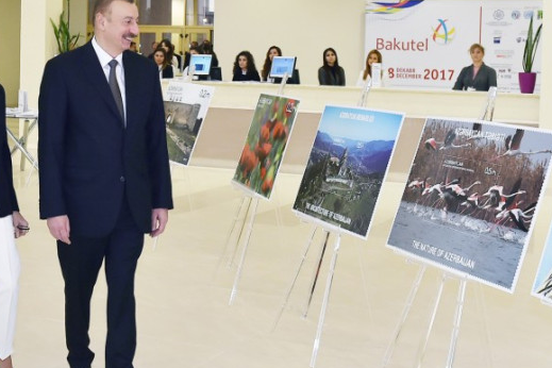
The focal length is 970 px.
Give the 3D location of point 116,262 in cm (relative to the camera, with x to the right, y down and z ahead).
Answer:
(-65, 32, 405)

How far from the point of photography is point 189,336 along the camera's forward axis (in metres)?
5.34

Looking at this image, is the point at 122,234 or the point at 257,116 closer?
the point at 122,234

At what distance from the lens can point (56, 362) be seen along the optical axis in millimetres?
4830

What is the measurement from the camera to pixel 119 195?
13.0ft

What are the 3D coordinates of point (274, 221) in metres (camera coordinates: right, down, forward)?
(-0.01, 0.36, 9.36)

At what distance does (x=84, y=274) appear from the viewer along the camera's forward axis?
4147 mm

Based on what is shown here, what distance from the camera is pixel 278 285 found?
262 inches

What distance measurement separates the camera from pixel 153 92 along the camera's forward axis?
4.09 m

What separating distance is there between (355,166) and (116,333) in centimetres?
162

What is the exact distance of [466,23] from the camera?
15.3 m

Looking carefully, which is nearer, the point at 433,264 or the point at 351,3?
the point at 433,264

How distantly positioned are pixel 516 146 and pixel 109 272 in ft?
5.81

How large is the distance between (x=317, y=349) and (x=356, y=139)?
3.62ft

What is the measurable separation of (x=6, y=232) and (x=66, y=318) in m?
0.46

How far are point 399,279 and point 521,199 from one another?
3.08 metres

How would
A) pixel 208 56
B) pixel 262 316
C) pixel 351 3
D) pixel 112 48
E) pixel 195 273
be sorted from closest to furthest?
pixel 112 48
pixel 262 316
pixel 195 273
pixel 208 56
pixel 351 3

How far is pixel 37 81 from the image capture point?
1386 cm

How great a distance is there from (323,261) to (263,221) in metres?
1.82

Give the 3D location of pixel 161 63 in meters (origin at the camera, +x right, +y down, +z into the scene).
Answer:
(-1.68, -1.77, 14.44)

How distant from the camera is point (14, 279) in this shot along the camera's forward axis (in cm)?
414

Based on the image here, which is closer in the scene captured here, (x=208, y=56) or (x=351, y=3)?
(x=208, y=56)

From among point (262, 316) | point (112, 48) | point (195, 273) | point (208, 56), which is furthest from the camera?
point (208, 56)
